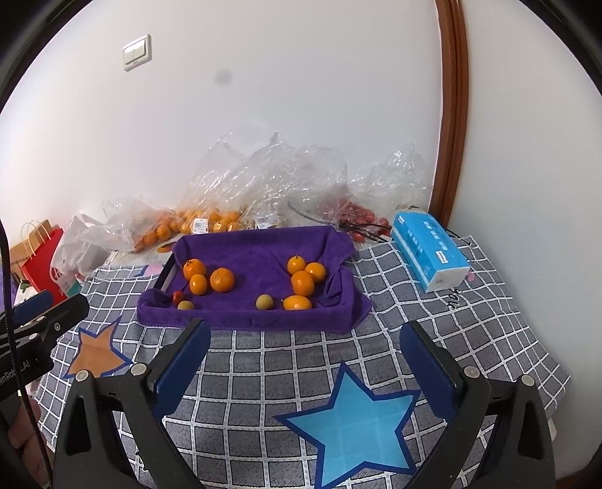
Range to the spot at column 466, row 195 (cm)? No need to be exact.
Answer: about 49 centimetres
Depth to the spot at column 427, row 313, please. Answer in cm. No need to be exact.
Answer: about 31 centimetres
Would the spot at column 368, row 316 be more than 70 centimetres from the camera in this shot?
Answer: no
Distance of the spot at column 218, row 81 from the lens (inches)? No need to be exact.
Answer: about 15 inches
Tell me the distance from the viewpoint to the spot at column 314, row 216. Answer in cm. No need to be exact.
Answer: about 46 centimetres
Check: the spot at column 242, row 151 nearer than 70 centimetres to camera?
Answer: yes
